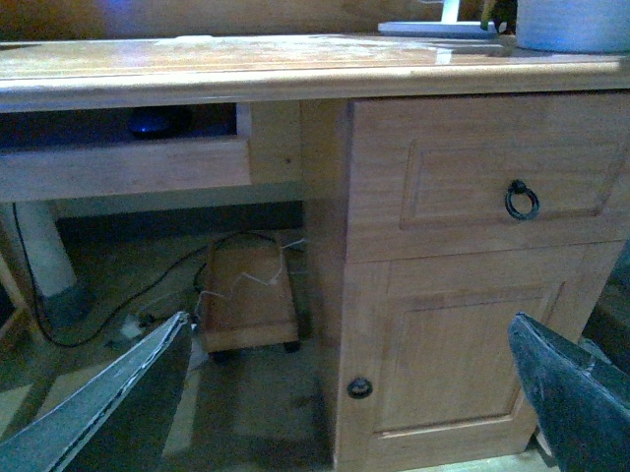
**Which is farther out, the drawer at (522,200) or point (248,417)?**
point (248,417)

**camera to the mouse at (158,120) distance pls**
about 0.376 metres

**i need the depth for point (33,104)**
about 0.334 metres

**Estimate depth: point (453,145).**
about 0.423 metres

